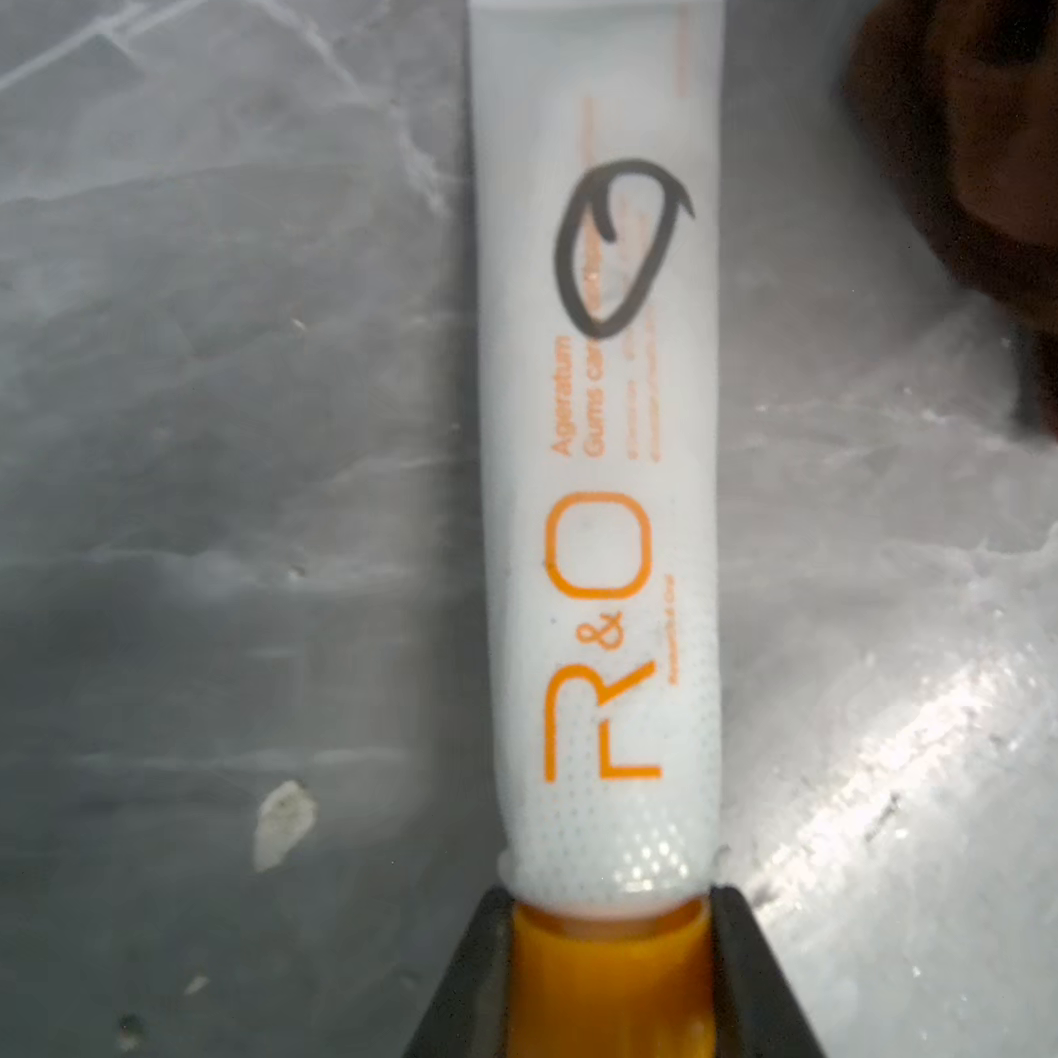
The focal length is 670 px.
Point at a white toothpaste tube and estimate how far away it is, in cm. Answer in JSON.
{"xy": [592, 56], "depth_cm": 11.6}
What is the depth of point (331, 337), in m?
0.121
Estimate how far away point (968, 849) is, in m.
0.118
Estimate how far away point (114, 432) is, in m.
0.116
